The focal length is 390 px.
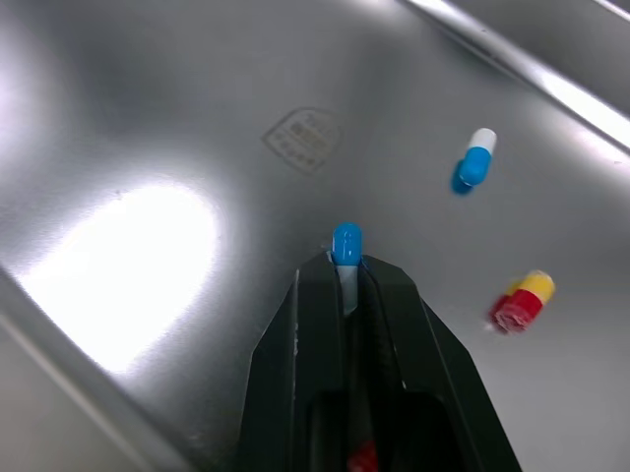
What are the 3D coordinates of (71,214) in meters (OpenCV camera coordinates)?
(-0.068, -0.006, 0.106)

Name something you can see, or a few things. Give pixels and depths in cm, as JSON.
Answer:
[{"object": "loose blue-white pill", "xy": [475, 157], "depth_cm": 12.7}, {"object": "blue-white capsule", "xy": [346, 244], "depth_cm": 10.2}, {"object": "red-yellow pill", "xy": [521, 297], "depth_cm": 10.9}]

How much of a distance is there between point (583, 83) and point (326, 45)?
94 mm

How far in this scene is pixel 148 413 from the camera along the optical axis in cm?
9.1

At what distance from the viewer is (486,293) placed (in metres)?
0.114

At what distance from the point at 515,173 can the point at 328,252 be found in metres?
0.075

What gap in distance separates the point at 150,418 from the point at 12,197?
7.2 cm

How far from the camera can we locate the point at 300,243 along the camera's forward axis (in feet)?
0.365

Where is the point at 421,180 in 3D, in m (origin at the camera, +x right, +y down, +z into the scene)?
(0.034, -0.019, 0.125)

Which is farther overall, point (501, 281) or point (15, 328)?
point (501, 281)

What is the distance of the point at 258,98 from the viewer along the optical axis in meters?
0.128

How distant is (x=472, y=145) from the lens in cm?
13.2

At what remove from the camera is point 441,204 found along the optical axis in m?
0.123

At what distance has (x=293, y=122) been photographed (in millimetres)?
127

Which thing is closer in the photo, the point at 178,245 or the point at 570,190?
the point at 178,245

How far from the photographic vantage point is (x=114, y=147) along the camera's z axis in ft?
0.375

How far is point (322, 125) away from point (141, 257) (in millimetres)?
70

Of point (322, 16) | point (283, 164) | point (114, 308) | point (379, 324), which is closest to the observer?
point (379, 324)
